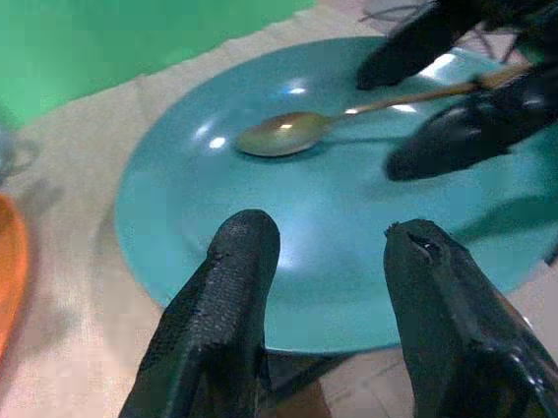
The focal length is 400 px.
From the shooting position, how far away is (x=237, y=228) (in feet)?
0.28

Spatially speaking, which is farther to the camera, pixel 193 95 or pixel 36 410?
pixel 193 95

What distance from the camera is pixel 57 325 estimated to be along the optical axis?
0.21 metres

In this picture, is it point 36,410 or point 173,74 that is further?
point 173,74

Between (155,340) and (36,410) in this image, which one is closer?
(155,340)

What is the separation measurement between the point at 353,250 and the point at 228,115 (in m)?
0.13

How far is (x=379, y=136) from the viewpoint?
0.25 metres

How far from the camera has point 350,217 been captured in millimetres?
207

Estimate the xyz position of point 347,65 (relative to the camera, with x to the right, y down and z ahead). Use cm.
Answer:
(4.7, -9.9, 27.2)

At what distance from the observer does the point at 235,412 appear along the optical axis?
0.07m

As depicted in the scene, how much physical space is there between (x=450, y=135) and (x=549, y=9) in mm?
56

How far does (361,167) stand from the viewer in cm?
23.2

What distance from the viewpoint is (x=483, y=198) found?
0.19 metres

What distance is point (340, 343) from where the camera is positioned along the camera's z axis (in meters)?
0.14

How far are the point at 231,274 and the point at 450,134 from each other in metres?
0.11

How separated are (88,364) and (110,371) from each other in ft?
0.04

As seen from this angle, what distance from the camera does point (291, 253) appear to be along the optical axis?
0.20 meters

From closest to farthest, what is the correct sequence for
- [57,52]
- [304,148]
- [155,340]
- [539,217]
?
[155,340] → [539,217] → [304,148] → [57,52]

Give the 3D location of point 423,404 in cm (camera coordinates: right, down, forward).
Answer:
(2.7, 3.7, 7.4)

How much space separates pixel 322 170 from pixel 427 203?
2.54 inches

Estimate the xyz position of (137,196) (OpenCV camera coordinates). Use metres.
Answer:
(-0.076, -0.007, 0.220)

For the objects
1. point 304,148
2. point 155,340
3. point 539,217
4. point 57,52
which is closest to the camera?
point 155,340

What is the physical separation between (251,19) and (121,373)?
0.34 m
